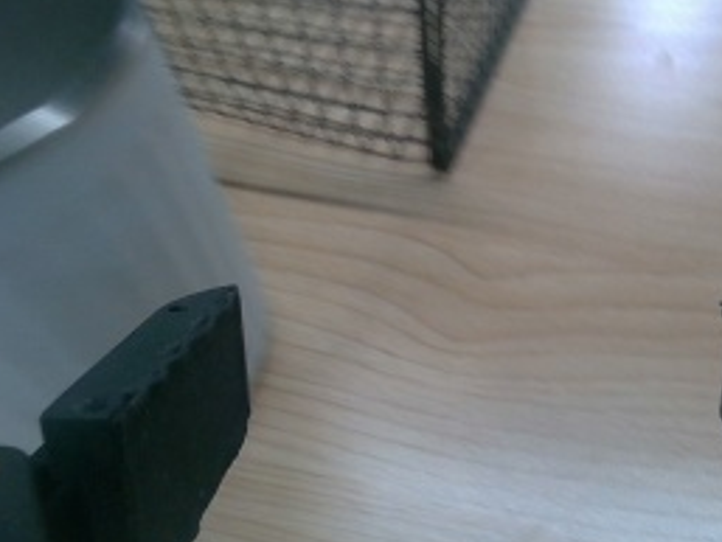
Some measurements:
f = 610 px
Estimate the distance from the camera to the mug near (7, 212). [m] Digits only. 0.098
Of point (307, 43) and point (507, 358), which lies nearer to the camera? point (507, 358)
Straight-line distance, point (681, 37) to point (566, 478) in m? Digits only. 0.217
